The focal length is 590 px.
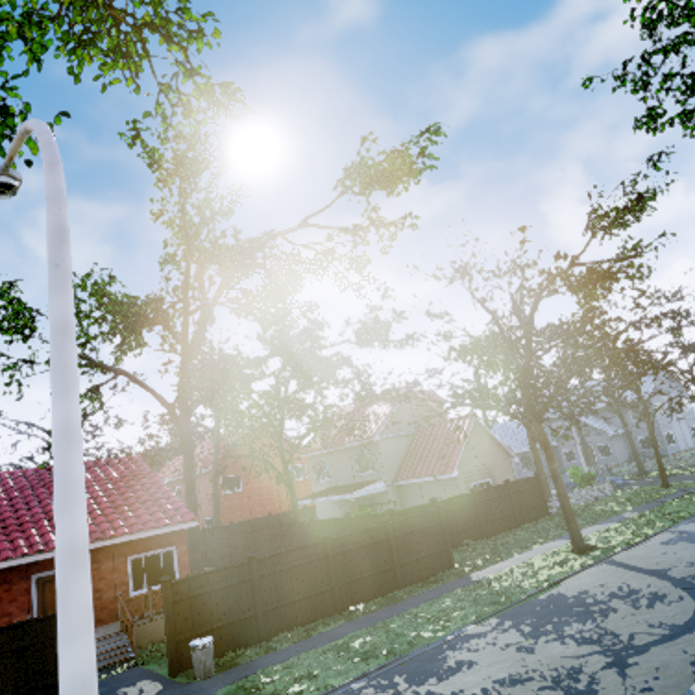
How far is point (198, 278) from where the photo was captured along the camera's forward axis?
125 ft

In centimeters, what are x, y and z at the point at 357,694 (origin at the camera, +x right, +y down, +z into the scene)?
(17, 771, 1421)

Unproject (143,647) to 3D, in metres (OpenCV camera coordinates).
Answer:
(-7.05, 10.14, 21.06)

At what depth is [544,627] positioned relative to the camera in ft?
54.4

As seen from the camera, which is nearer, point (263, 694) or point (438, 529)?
point (263, 694)

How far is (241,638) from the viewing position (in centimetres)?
1890

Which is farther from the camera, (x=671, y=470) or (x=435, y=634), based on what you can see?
(x=671, y=470)

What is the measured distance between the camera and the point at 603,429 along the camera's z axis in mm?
64012

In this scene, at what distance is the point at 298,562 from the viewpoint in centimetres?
2083

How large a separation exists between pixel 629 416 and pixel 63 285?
68983 millimetres

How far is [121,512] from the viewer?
79.4 feet

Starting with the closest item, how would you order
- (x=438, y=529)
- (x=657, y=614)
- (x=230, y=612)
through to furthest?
(x=657, y=614), (x=230, y=612), (x=438, y=529)

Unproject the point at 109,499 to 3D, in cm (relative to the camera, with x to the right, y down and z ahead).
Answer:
(-996, 624, 2497)

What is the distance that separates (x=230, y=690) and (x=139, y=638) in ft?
22.9

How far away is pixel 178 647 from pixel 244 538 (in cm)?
2013

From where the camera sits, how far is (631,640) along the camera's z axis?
14545 mm

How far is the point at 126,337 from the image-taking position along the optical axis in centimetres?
3917

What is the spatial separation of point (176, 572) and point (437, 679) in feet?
44.6

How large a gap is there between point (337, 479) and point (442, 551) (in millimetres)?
19338

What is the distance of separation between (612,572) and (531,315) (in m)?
9.74

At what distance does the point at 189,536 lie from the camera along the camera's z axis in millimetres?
34424

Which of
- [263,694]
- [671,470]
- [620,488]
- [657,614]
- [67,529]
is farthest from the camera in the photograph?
[671,470]
